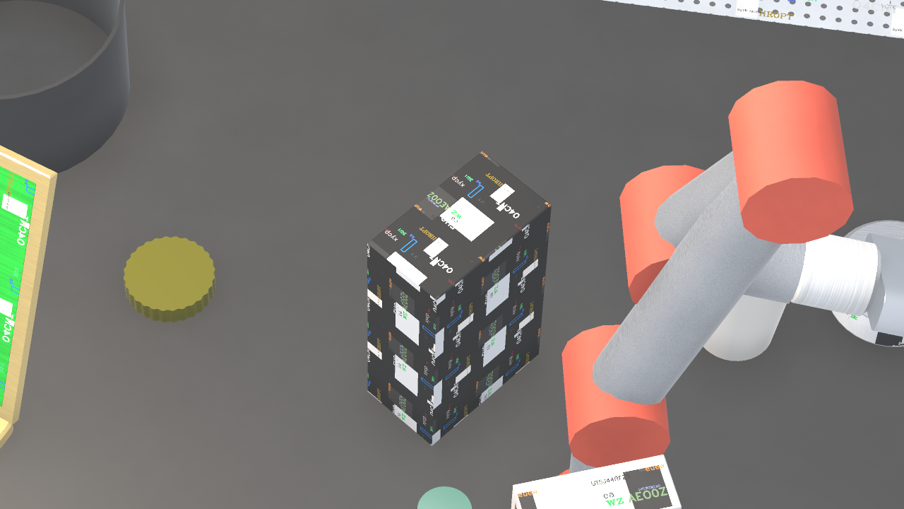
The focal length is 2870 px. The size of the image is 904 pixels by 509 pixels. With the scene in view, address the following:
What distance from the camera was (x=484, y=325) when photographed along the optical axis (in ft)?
5.930

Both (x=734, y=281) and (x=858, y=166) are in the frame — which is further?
(x=858, y=166)

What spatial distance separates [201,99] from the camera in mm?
2027

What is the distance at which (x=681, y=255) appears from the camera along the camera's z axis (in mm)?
1572

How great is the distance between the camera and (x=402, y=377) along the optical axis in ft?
6.011

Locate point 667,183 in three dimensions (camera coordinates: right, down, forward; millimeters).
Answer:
(121, -40, 1620)

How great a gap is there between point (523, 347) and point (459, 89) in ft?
0.790

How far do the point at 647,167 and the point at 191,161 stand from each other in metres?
0.316

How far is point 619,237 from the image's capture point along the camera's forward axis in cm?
196.5

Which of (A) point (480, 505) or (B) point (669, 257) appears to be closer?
(B) point (669, 257)

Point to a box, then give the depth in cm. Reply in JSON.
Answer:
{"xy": [456, 296], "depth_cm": 174.8}

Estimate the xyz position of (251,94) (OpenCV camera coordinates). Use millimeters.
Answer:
(-142, -113, 2030)

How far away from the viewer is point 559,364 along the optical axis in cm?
190.4

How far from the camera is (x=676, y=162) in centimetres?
200.4

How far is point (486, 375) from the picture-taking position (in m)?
1.861

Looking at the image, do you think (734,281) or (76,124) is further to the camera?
(76,124)

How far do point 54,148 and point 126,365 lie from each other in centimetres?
16.9

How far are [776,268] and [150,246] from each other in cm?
50.0
